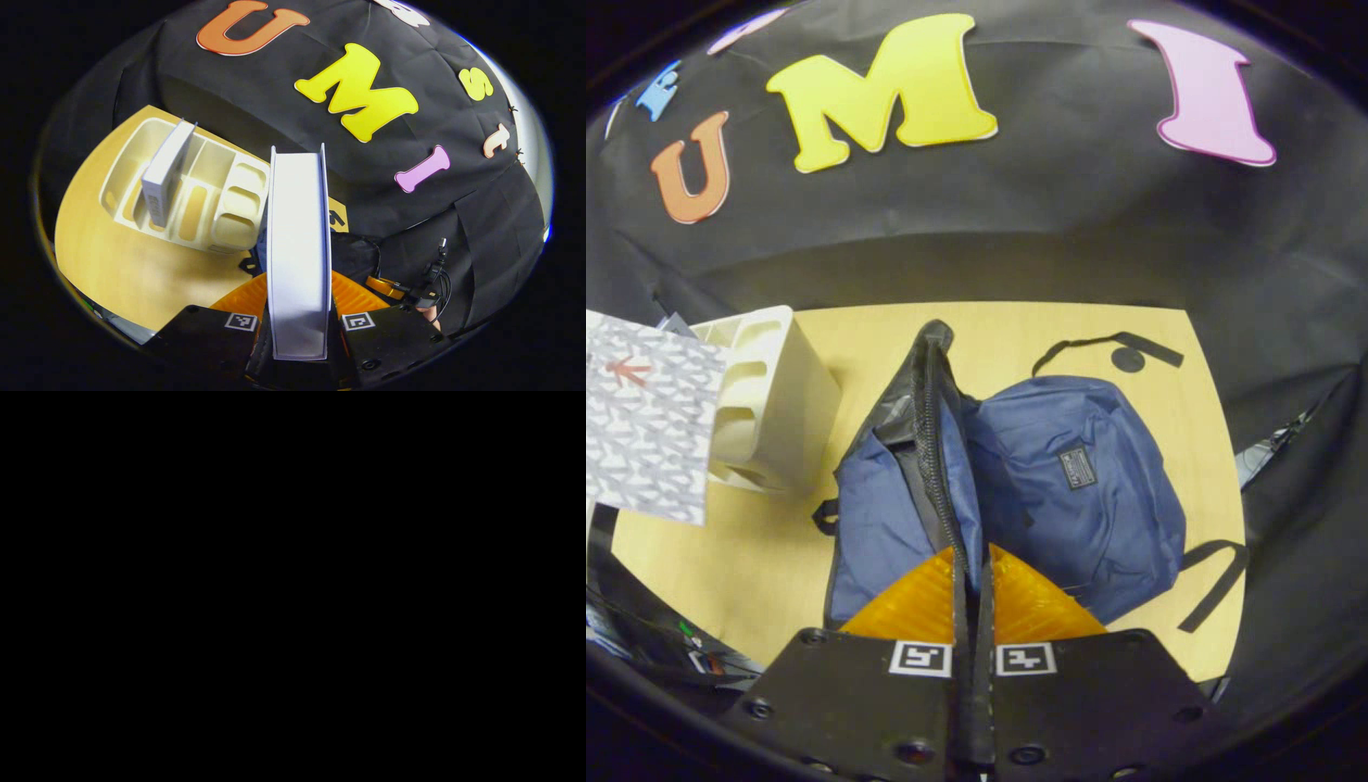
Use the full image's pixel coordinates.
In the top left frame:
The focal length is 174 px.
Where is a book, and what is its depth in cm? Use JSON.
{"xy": [298, 244], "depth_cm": 10.6}
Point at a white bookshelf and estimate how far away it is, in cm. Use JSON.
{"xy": [226, 208], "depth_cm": 34.0}
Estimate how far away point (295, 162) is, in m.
0.13
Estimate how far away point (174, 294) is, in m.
0.27
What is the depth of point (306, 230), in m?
0.11
